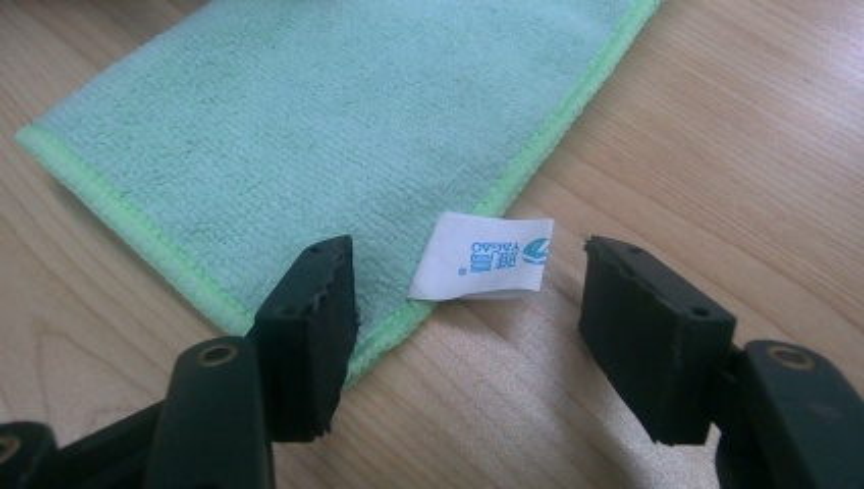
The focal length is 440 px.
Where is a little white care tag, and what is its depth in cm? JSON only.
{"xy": [483, 255], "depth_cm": 9.4}
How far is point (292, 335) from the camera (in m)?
0.06
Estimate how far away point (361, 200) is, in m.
0.10
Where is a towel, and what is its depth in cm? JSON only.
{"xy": [306, 121], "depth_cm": 12.1}
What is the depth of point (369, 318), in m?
0.10
